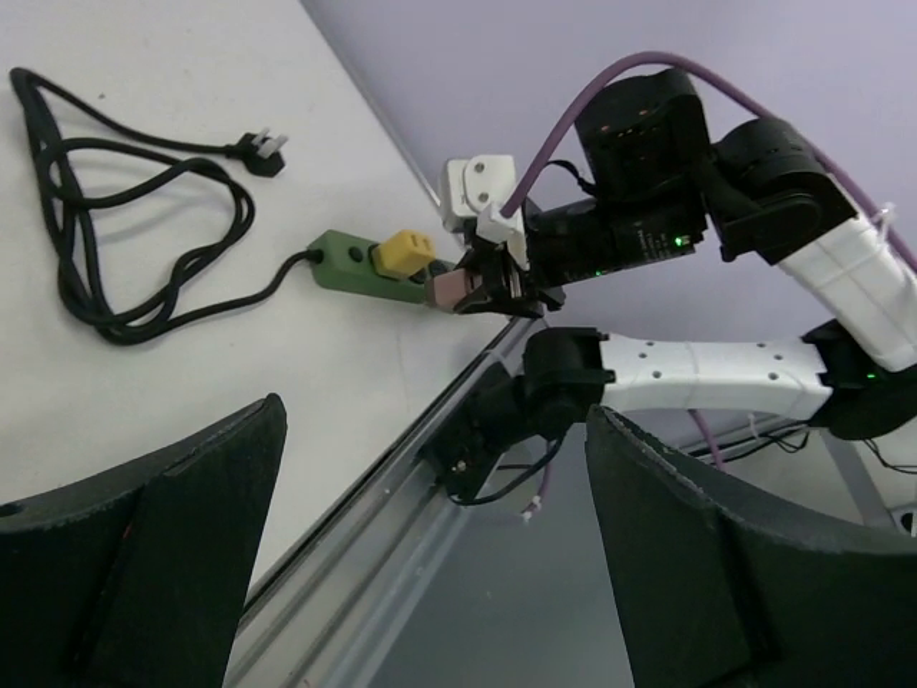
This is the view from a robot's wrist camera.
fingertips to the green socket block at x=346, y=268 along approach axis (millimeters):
287
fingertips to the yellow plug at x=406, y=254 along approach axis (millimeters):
304
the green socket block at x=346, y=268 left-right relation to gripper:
left
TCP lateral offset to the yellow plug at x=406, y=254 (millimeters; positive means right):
-43
